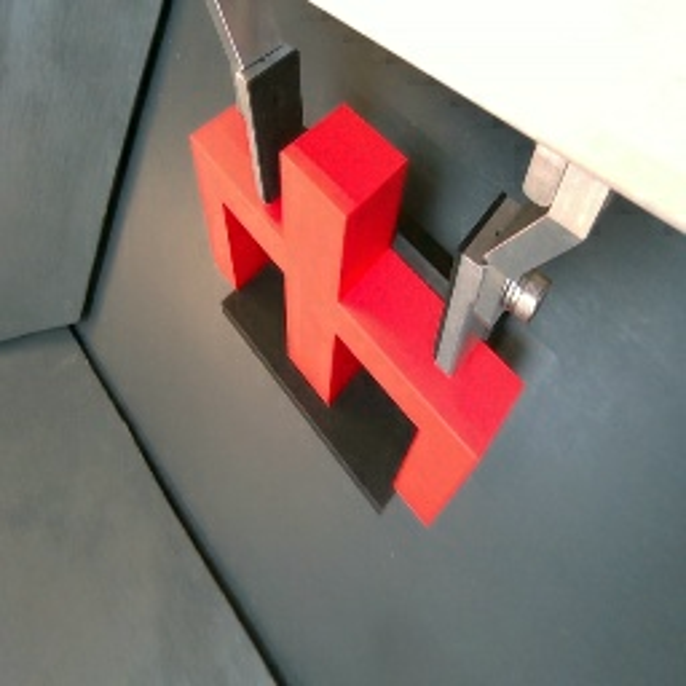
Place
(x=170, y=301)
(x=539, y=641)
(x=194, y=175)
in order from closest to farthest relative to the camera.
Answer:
(x=539, y=641), (x=194, y=175), (x=170, y=301)

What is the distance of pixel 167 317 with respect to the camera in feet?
1.025

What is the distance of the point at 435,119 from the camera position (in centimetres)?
20.3

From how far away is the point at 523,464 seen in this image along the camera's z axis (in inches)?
7.74

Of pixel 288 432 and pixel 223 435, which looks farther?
pixel 223 435

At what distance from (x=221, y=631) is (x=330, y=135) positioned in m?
0.263

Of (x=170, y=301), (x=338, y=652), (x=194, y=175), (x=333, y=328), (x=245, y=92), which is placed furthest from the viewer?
(x=170, y=301)

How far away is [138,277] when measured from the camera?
32.6cm

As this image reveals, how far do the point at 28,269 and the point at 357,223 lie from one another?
32.2 cm

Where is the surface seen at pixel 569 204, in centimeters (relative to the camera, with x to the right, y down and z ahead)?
(5.1, -2.3, 9.1)

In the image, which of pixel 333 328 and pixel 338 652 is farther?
pixel 338 652

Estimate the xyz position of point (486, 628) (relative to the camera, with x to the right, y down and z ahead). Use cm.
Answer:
(7.7, 11.0, 21.2)

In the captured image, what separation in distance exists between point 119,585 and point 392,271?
0.882ft

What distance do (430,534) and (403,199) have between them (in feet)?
0.438

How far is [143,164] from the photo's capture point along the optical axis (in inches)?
12.24

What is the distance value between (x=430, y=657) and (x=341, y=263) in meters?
0.182

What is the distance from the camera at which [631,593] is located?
17.9 centimetres

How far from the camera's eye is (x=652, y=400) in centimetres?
16.9

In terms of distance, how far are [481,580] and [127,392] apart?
11.33 inches

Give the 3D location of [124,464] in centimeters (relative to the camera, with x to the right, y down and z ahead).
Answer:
(-16.7, 7.3, 32.9)

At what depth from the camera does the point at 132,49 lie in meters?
0.282

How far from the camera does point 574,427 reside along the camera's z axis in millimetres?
184

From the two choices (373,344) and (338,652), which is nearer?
(373,344)
